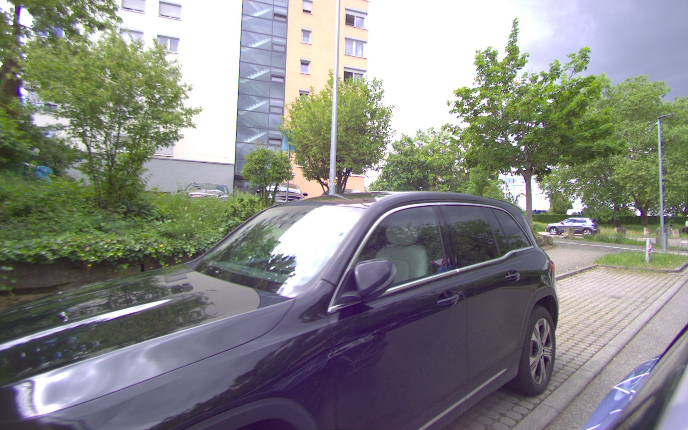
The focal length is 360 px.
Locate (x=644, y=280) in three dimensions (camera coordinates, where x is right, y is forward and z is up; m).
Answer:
(6.91, 8.05, -1.51)

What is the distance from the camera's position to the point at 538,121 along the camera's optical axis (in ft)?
57.7

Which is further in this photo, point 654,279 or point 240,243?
point 654,279

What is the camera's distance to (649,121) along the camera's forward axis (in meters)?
37.1

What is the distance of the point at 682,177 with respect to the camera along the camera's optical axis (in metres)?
34.4

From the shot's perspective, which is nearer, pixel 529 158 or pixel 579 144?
pixel 579 144

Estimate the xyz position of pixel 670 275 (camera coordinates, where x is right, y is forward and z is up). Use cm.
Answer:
(811, 870, -153)

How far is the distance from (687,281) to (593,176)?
41156 mm

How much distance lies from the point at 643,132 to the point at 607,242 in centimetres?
2987

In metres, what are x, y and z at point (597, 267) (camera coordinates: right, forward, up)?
(7.33, 10.10, -1.53)

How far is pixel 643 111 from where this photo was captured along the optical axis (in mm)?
44714

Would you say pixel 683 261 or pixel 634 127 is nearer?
pixel 683 261

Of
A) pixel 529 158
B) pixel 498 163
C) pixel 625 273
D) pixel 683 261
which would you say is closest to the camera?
pixel 625 273

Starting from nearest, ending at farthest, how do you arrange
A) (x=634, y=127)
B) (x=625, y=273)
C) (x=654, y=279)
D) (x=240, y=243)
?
(x=240, y=243) < (x=654, y=279) < (x=625, y=273) < (x=634, y=127)

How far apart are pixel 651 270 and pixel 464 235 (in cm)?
944

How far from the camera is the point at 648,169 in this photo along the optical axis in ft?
115

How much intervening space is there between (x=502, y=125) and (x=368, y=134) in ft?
29.5

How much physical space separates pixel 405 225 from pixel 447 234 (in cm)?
114

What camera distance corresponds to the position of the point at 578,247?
1497 centimetres

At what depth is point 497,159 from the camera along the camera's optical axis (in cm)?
1799

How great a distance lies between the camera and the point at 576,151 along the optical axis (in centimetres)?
1772

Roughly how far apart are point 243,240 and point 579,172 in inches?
1964

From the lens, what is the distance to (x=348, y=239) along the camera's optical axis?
3.12 meters
